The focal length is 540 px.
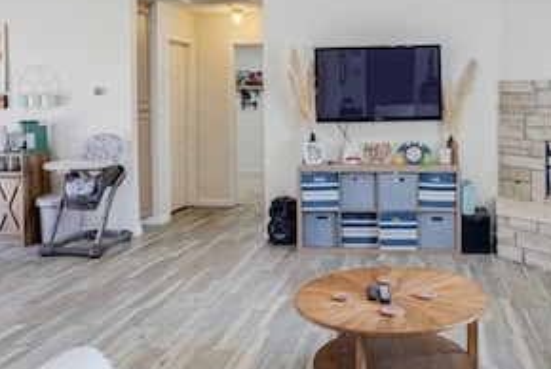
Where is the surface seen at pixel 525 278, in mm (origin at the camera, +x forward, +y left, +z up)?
(3967, -1931, -732)

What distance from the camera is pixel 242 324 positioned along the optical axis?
11.7 feet

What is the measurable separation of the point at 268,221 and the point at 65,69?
263 cm

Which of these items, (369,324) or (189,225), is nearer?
(369,324)

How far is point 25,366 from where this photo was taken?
3.28m

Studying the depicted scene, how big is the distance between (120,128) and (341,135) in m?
2.25

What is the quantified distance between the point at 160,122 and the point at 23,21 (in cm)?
165

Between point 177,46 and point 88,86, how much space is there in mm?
1412

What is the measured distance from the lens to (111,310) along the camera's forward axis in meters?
3.99

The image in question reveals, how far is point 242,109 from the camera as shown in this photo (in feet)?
24.4

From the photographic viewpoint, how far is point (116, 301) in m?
4.17

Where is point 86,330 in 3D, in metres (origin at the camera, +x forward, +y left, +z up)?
(3.71, 1.08, -0.85)

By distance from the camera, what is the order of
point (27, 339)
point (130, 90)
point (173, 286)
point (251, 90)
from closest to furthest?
1. point (27, 339)
2. point (173, 286)
3. point (130, 90)
4. point (251, 90)

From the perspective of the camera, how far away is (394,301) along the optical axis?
2497mm

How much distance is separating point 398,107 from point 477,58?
90 cm

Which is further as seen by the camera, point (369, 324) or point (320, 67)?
point (320, 67)

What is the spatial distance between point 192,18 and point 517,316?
553 cm

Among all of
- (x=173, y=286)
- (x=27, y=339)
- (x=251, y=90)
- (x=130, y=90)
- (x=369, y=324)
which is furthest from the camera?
(x=251, y=90)

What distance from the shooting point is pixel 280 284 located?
14.0 ft

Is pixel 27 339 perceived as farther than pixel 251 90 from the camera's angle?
No

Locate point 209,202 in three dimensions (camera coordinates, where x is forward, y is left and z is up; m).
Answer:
(7.56, 0.78, -0.20)

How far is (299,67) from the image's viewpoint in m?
5.19

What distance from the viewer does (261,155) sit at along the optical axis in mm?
7503
